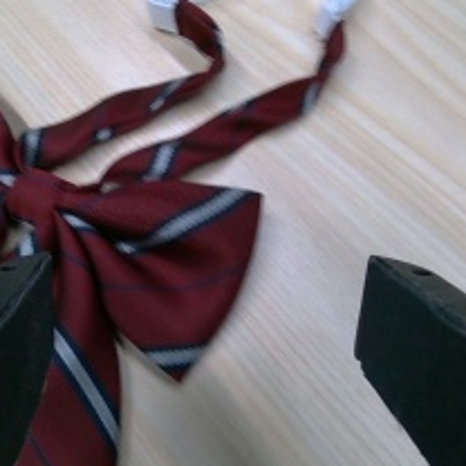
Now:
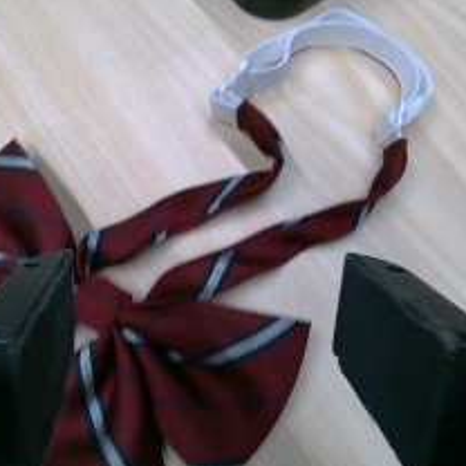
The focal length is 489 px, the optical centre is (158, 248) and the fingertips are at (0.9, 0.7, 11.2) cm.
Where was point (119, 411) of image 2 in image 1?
[66, 297]
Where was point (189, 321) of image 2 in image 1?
[133, 199]
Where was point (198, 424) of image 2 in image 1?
[150, 306]
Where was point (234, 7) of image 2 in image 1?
out of view
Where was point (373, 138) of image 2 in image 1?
[314, 36]
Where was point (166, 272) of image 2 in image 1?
[110, 163]
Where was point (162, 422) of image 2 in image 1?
[112, 307]
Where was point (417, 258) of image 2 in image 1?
[371, 140]
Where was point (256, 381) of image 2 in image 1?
[209, 254]
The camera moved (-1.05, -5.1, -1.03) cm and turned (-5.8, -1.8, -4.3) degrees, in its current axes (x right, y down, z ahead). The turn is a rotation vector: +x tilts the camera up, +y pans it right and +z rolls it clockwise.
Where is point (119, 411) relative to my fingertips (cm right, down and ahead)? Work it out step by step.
Same point in image 1: (66, 297)
Lens distortion: small
With the camera's turn undone = (66, 297) rotated by (5.8, 1.8, 4.3) degrees = (81, 241)
Parallax in y = 241 − 411 = -170 px
Pixels from centre = 241 − 248 = -7 px
Depth = (focal length × move down − pixels from centre × move ahead) ÷ parallax = (489 × (-5.1) − (-7) × (-1.03)) ÷ (-170) = (-2493.9 − 7.21) ÷ (-170) = -2501.11 ÷ (-170) = 14.7 cm
Right of the camera = (x − centre x) × depth ÷ focal length = (119 − 158) × 14.7 ÷ 489 = -1.2 cm
Down from the camera = (y − centre y) × depth ÷ focal length = (411 − 248) × 14.7 ÷ 489 = 4.9 cm
From the fingertips = (right, down, depth) − fingertips = (-1.2, 4.9, 14.7) − (0.9, 0.7, 11.2) = (-2.1, 4.2, 3.5) cm
Is that point where the fingertips would close? no
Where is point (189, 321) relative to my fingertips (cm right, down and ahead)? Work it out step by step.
Same point in image 1: (133, 199)
Lens distortion: small
With the camera's turn undone = (133, 199) rotated by (5.8, 1.8, 4.3) degrees = (154, 147)
Parallax in y = 147 − 321 = -174 px
Pixels from centre = 147 − 248 = -101 px
Depth = (focal length × move down − pixels from centre × move ahead) ÷ parallax = (489 × (-5.1) − (-101) × (-1.03)) ÷ (-174) = (-2493.9 − 104.03) ÷ (-174) = -2597.93 ÷ (-174) = 14.9 cm
Right of the camera = (x − centre x) × depth ÷ focal length = (189 − 158) × 14.9 ÷ 489 = 0.9 cm
Down from the camera = (y − centre y) × depth ÷ focal length = (321 − 248) × 14.9 ÷ 489 = 2.2 cm
From the fingertips = (right, down, depth) − fingertips = (0.9, 2.2, 14.9) − (0.9, 0.7, 11.2) = (0.0, 1.5, 3.7) cm
Is that point where the fingertips would close? no
